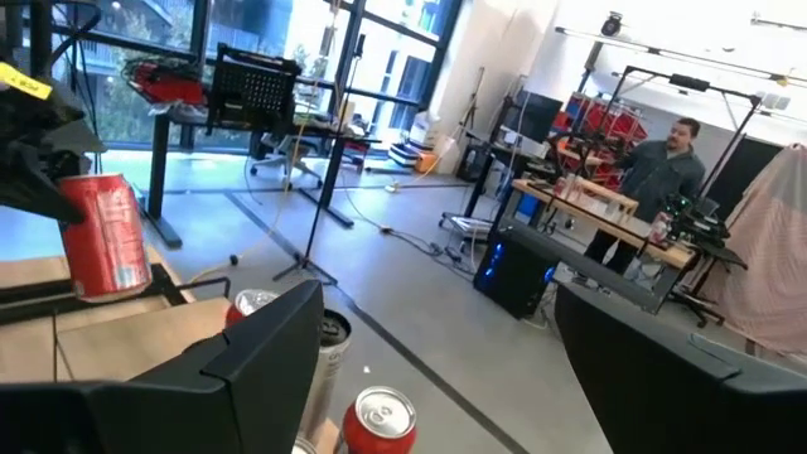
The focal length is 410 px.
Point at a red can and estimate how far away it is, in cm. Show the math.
Location: (105, 250)
Endpoints: (90, 175), (115, 299)
Size in pixels = sqrt((115 - 90)^2 + (299 - 175)^2) = 126 px
Physical size: about 12.0 cm
Depth = focal length * physical size / size in pixels = 410 * 12.0 / 126 = 39.0 cm
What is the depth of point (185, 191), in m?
3.142
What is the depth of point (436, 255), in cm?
356.2
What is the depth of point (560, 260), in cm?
286.4
